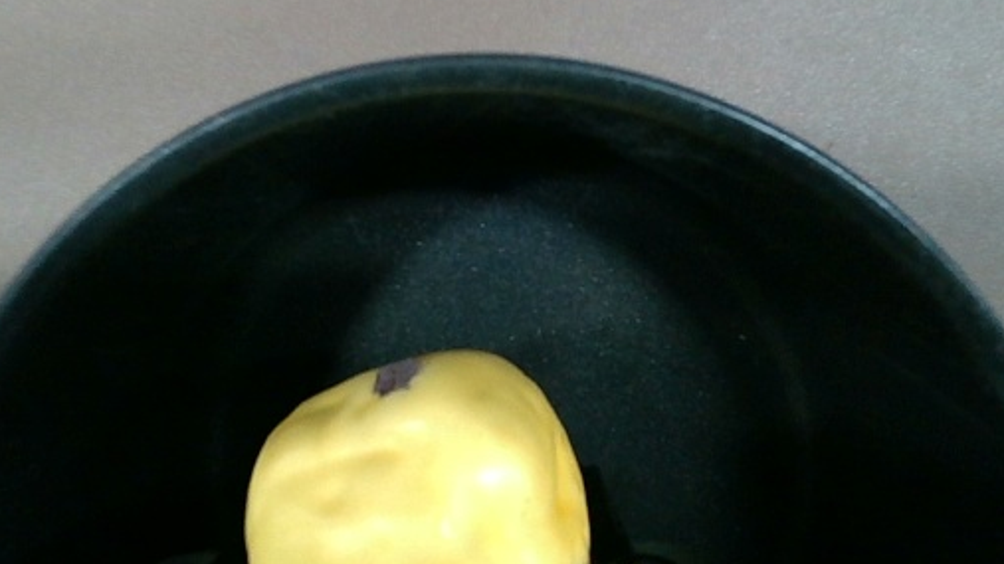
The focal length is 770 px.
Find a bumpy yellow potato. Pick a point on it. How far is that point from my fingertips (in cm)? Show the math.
Where the fingertips would meet: at (443, 503), depth ≈ 16.4 cm
Bumpy yellow potato: at (420, 527), depth ≈ 10.8 cm
Ahead = object depth - fingertip depth = 10.8 - 16.4 = -5.6 cm
Right of the fingertips ≈ 0.0 cm
Down from the fingertips ≈ -1.7 cm
Distance = √(ahead² + right² + down²) = √((-5.6)² + 0.0² + (-1.7)²) = 5.9 cm
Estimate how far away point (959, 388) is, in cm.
11.1
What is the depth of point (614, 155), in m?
0.164
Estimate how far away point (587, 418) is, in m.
0.184
